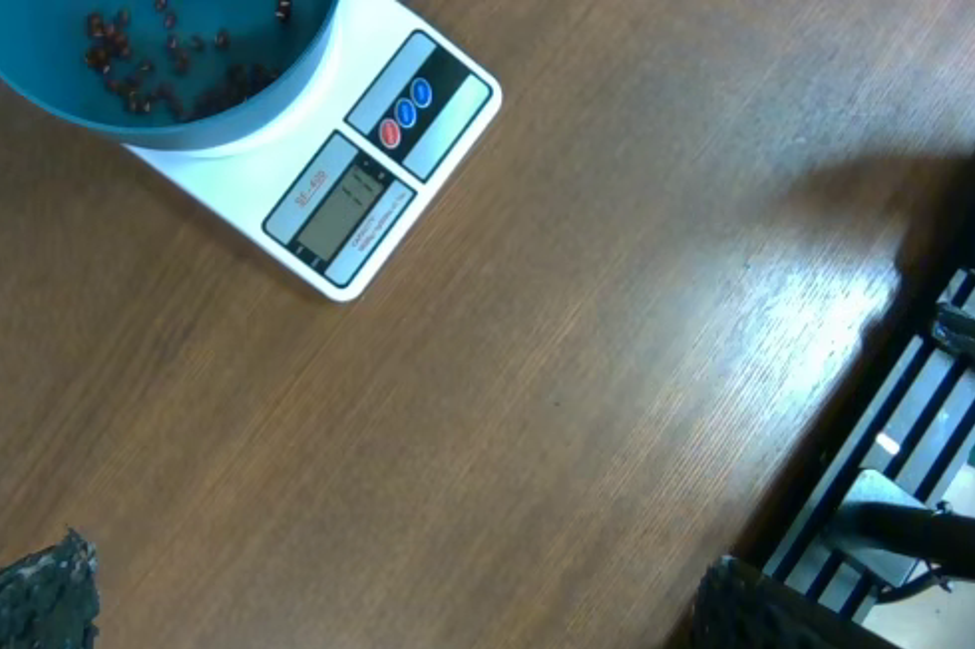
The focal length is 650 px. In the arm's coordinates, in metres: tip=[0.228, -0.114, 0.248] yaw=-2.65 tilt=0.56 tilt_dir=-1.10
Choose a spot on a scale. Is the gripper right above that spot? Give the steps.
Scale: at (323, 186)
Spot straight below the gripper: (398, 472)
Offset right in the picture ≈ -0.041 m
Offset up in the picture ≈ 0.151 m
Picture right, in the arm's axes = (cos(yaw), sin(yaw)) = (cos(-2.65), sin(-2.65)) = (-0.882, -0.472)
Picture up, in the arm's axes = (-sin(yaw), cos(yaw)) = (0.472, -0.882)
Move = offset right × picture right + offset up × picture up = -0.041 × (-0.882, -0.472) + 0.151 × (0.472, -0.882) = (0.107, -0.114) m
Target = tip + move = (0.228, -0.114) + (0.107, -0.114) = (0.335, -0.228) m
Distance to move = √(0.107² + (-0.114)²) = 0.156 m
Lined up (within 0.02 m)? 0.156 ≥ 0.02, so no
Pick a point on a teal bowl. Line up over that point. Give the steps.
Teal bowl: at (28, 32)
Spot straight below the gripper: (398, 472)
Offset right in the picture ≈ -0.172 m
Offset up in the picture ≈ 0.203 m
Picture right, in the arm's axes = (cos(yaw), sin(yaw)) = (cos(-2.65), sin(-2.65)) = (-0.882, -0.472)
Picture up, in the arm's axes = (-sin(yaw), cos(yaw)) = (0.472, -0.882)
Move = offset right × picture right + offset up × picture up = -0.172 × (-0.882, -0.472) + 0.203 × (0.472, -0.882) = (0.248, -0.098) m
Target = tip + move = (0.228, -0.114) + (0.248, -0.098) = (0.476, -0.212) m
Distance to move = √(0.248² + (-0.098)²) = 0.267 m
Lined up before moving (within 0.02 m)? 0.267 ≥ 0.02, so no
